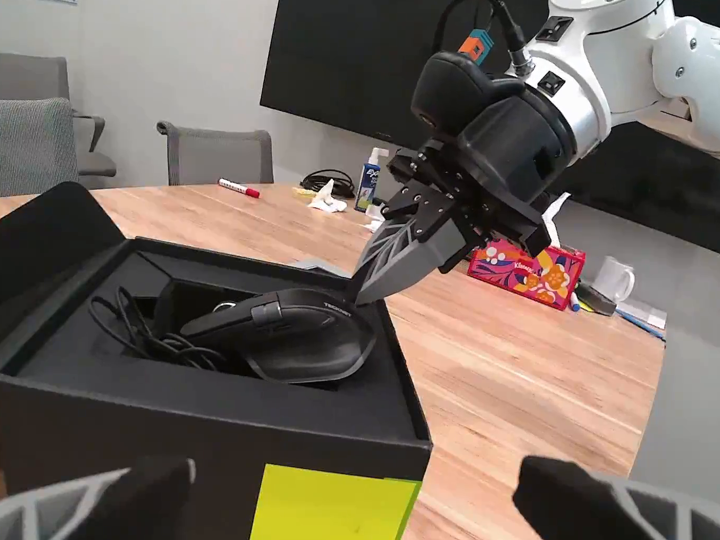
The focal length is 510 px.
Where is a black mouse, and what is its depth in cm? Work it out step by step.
Position in the image: (296, 334)
Edges: (191, 341), (374, 331)
Size in pixels = √((374 - 191)² + (341 - 331)²) = 183 px
Real size ≈ 10.9 cm
Distance from the camera = focal length × real size / size in pixels = 510 × 10.9 / 183 = 30.4 cm
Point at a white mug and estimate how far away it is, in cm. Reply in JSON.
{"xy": [613, 280], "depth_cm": 124.7}
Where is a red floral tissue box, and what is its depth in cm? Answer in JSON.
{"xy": [506, 265], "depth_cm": 111.2}
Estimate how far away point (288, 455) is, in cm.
24.3
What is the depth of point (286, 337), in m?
0.30
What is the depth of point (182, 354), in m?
0.29
